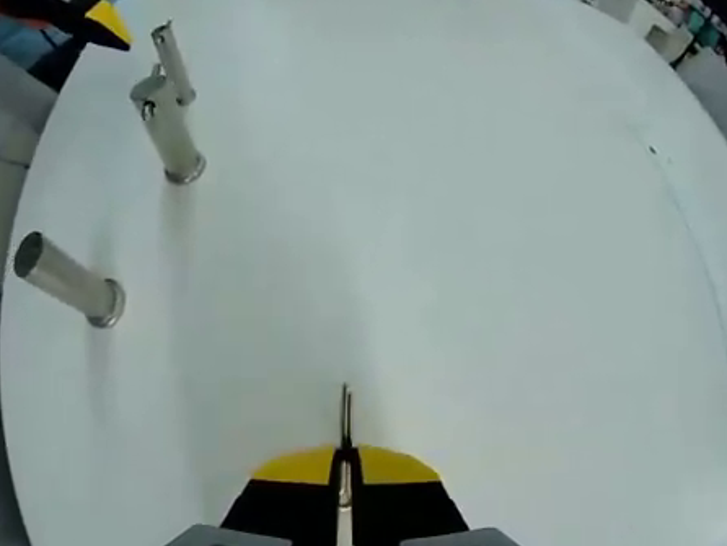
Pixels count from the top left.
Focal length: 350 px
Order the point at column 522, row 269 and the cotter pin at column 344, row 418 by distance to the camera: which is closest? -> the cotter pin at column 344, row 418
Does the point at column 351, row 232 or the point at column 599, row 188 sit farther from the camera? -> the point at column 599, row 188
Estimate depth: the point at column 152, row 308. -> 144 millimeters
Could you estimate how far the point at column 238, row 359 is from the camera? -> 141 millimeters
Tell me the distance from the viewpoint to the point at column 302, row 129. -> 195 millimeters
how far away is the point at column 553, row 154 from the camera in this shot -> 216 millimeters
